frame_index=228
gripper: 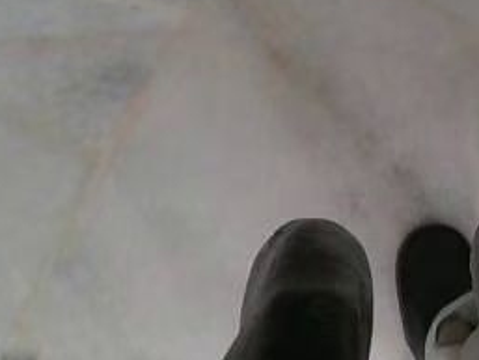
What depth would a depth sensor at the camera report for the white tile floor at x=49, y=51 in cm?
69.8 centimetres.
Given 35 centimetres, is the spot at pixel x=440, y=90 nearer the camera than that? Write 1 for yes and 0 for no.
0
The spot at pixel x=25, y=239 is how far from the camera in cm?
69.7 centimetres.
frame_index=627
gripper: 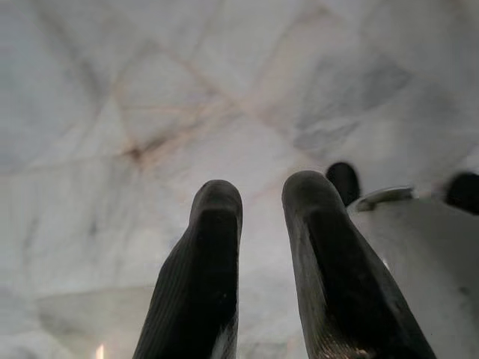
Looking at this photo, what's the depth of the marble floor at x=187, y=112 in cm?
67.0 centimetres.
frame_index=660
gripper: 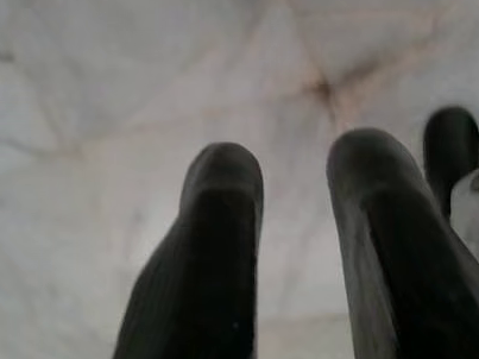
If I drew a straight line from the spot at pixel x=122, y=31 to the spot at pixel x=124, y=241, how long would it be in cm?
30.8 centimetres.
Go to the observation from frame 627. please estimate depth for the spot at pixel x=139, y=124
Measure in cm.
69.6 centimetres.
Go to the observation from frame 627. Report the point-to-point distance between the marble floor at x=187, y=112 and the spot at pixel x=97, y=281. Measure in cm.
49.2 centimetres.
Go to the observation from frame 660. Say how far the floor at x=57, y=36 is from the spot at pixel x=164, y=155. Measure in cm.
22.7 centimetres.
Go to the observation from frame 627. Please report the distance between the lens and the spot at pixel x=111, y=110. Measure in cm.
72.4 centimetres.
